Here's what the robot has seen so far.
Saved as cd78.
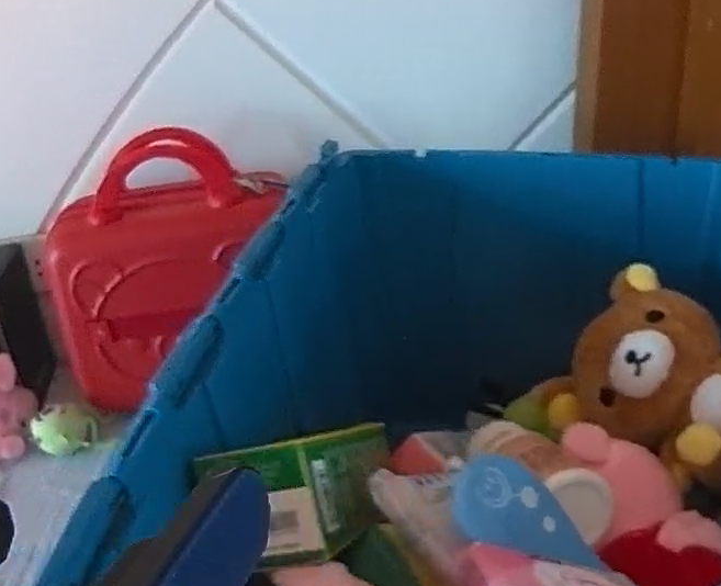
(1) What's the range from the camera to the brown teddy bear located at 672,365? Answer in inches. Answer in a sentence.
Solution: The distance from the camera to the brown teddy bear located at 672,365 comes out to 16 inches.
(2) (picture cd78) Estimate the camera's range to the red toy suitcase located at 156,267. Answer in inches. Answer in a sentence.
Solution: The z-distance from the camera to the red toy suitcase located at 156,267 is 26 inches.
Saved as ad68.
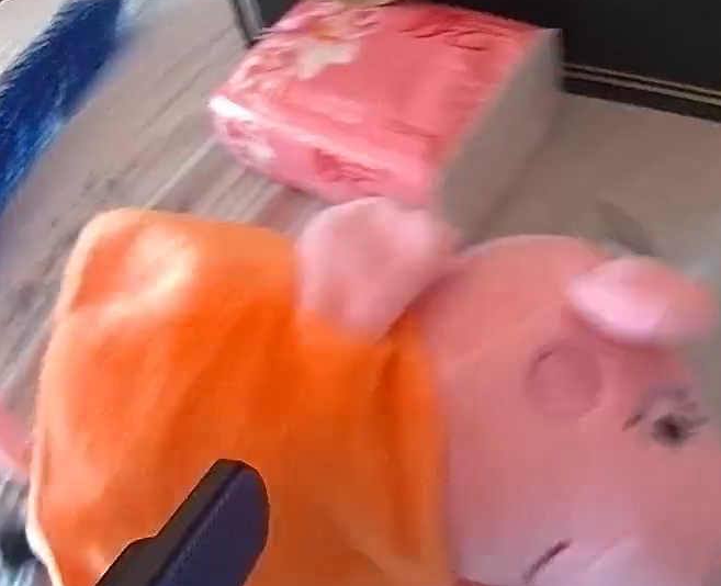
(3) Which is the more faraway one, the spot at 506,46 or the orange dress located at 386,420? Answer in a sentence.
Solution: Ranking the spot at 506,46 and the orange dress located at 386,420 by depth, the farther comes out as the spot at 506,46.
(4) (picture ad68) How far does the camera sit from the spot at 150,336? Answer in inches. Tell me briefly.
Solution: The depth of the spot at 150,336 is 6 inches.
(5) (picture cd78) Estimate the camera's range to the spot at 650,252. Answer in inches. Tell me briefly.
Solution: The depth of the spot at 650,252 is 23 inches.
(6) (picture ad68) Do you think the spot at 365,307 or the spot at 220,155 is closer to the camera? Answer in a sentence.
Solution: Of the spot at 365,307 and the spot at 220,155, the camera is closer to the spot at 365,307.
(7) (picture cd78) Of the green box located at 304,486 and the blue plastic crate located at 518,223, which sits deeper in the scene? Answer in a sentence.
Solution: Comparing how far the green box located at 304,486 and the blue plastic crate located at 518,223 are from the camera, the farther is the blue plastic crate.
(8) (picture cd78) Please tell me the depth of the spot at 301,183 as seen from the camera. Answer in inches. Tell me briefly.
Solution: The camera depth at the spot at 301,183 is 20 inches.
